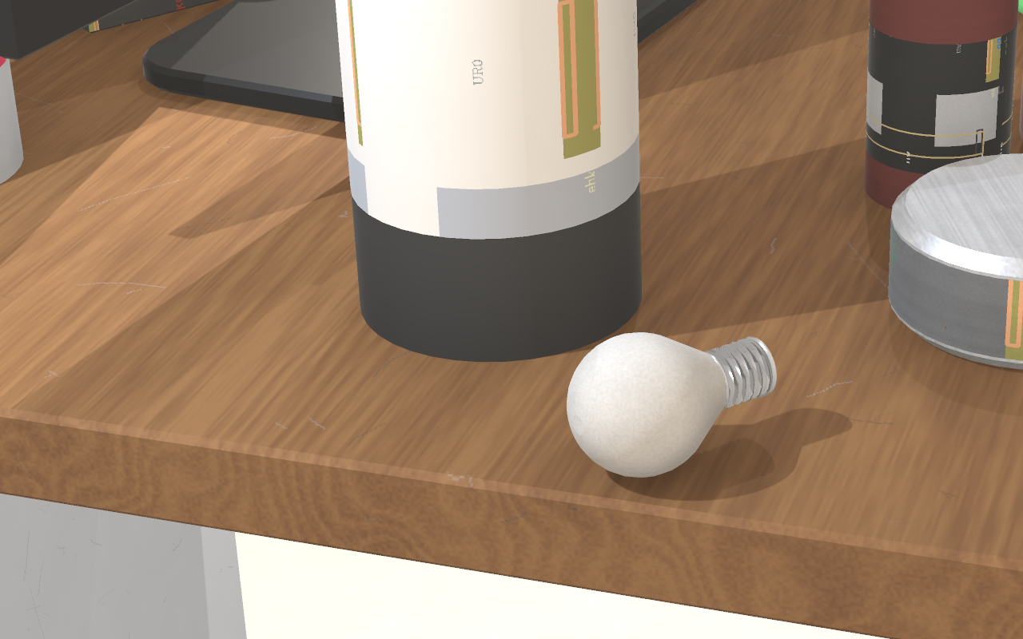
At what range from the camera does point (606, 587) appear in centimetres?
62.1

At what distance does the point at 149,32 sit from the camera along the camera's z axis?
956 mm

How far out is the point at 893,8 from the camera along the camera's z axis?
2.417 ft

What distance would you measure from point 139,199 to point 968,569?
13.58 inches

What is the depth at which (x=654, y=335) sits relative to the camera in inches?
24.10

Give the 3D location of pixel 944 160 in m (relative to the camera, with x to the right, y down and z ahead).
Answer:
(0.141, -0.052, 0.751)

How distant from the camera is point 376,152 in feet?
2.192

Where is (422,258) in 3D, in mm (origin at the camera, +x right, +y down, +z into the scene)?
(-26, -18, 673)

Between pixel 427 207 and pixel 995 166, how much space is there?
7.02 inches

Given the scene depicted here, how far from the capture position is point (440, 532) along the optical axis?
63.2 cm

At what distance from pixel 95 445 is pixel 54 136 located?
0.226 m

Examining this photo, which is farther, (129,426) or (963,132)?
(963,132)

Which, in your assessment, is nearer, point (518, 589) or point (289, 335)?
point (289, 335)

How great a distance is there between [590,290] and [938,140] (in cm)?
14.1

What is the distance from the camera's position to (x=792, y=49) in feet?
2.972

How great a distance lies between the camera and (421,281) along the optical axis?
26.64 inches

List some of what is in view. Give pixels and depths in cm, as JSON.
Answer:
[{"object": "bulb", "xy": [659, 398], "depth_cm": 59.7}]

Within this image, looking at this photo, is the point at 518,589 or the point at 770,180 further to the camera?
the point at 518,589
